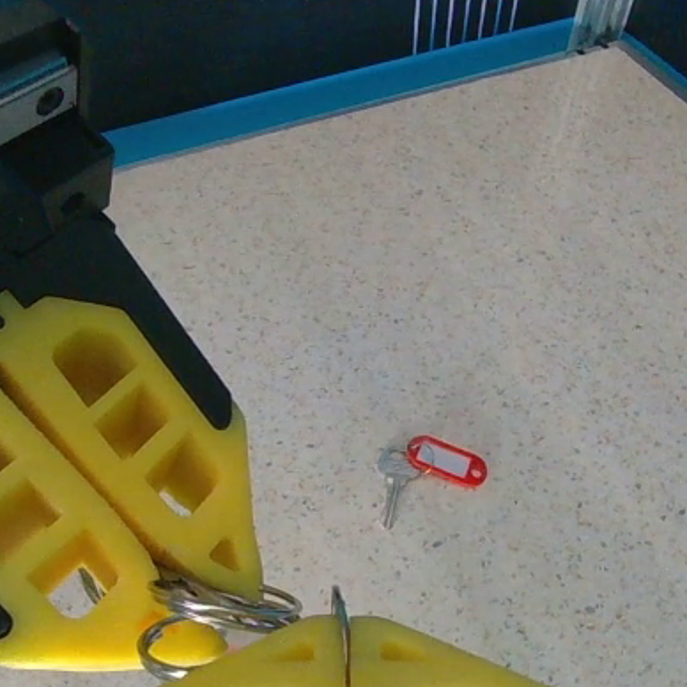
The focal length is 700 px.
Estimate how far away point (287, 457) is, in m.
0.415
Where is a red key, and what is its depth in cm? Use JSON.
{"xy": [436, 457], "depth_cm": 40.8}
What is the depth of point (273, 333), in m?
0.470
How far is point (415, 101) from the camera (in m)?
0.627
